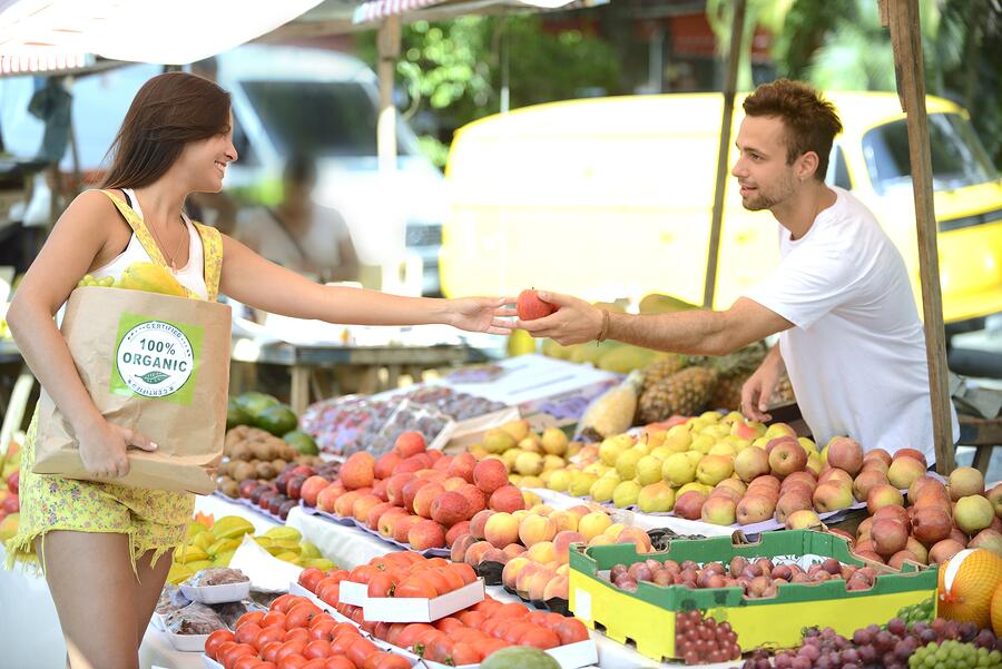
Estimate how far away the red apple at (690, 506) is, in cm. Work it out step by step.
Opposite edges: (694, 490), (685, 519)
Physical span ≈ 8.9 cm
Span in the image = √((694 - 685)² + (519 - 490)²) = 30 px
Focal length ≈ 1190 px
Distance = focal length × physical span / span in the image = 1190 × 8.9 / 30 = 353.0 cm
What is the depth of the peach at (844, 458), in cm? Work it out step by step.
Opposite edges: (850, 438), (851, 475)
Physical span ≈ 10.8 cm
Span in the image = √((851 - 850)² + (475 - 438)²) = 37 px
Distance = focal length × physical span / span in the image = 1190 × 10.8 / 37 = 347.4 cm
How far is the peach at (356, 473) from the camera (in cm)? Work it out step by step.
Opposite edges: (356, 452), (356, 489)
Physical span ≈ 12.6 cm
Span in the image = 489 - 452 = 37 px
Distance = focal length × physical span / span in the image = 1190 × 12.6 / 37 = 405.2 cm
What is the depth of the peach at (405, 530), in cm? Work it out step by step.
Opposite edges: (415, 515), (395, 541)
Physical span ≈ 9.6 cm
Span in the image = √((415 - 395)² + (541 - 515)²) = 33 px
Distance = focal length × physical span / span in the image = 1190 × 9.6 / 33 = 346.2 cm
